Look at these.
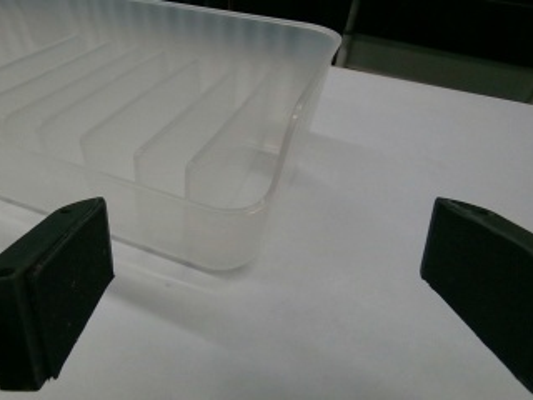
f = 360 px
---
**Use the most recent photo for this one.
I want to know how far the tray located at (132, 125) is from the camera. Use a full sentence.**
The camera's distance to the tray located at (132, 125) comes out to 0.192 m.

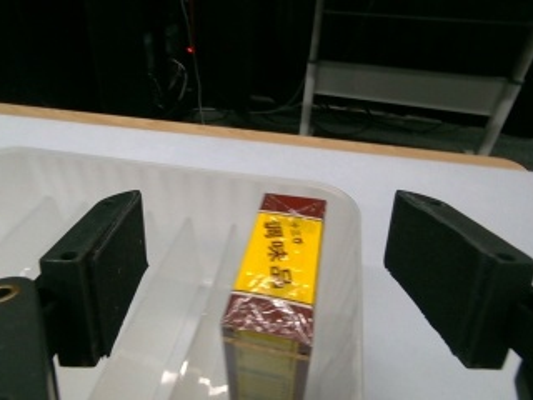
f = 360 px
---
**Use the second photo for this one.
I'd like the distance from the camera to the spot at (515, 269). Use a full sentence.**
Seen from the camera, the spot at (515, 269) lies at a depth of 0.069 m.

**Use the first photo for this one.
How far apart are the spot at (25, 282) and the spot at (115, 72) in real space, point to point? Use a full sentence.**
From the spot at (25, 282) to the spot at (115, 72) it is 0.212 m.

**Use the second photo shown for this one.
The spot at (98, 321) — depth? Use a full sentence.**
The spot at (98, 321) appears at a camera distance of 0.068 m.

